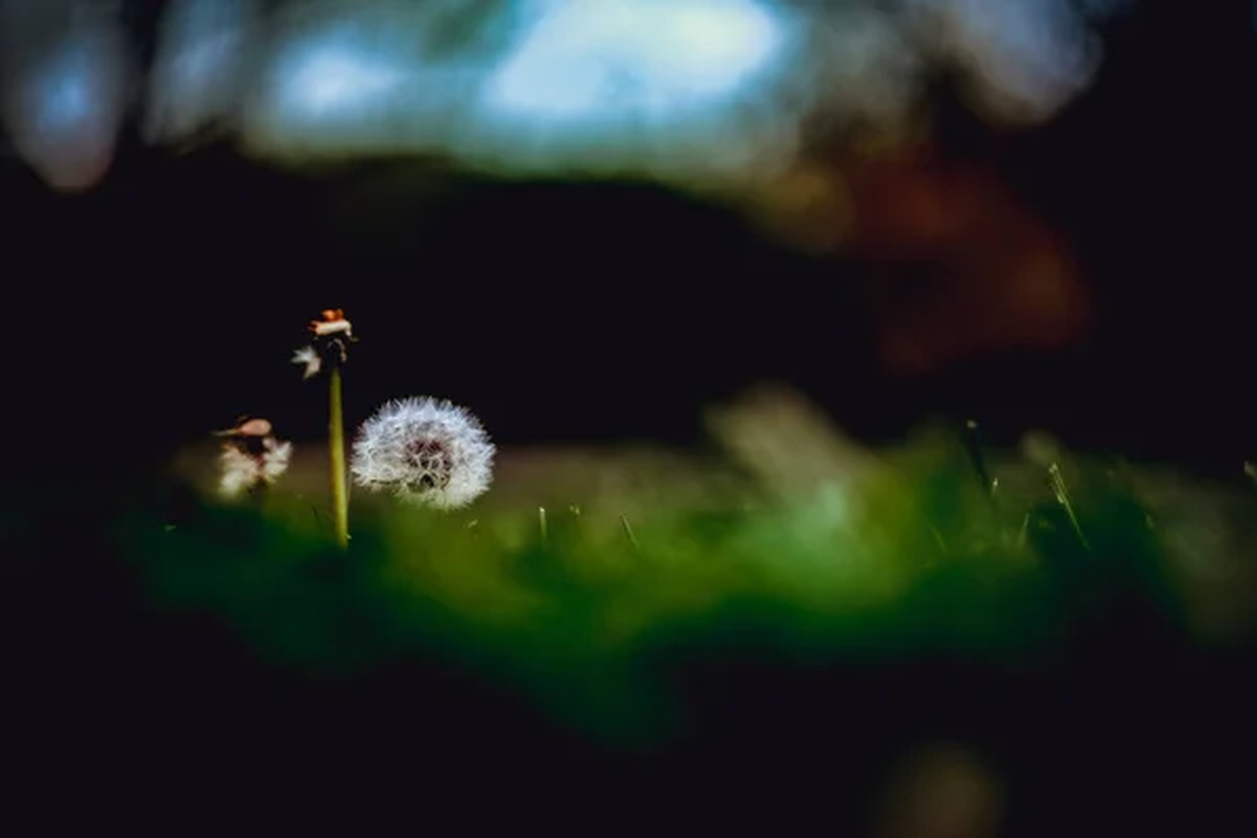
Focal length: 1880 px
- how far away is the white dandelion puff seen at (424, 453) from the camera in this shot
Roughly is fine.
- 66 centimetres
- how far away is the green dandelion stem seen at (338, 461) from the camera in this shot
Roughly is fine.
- 52 centimetres
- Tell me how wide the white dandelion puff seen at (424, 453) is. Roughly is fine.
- 5 centimetres
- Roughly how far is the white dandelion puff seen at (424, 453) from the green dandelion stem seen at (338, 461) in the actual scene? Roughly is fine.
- 14 centimetres
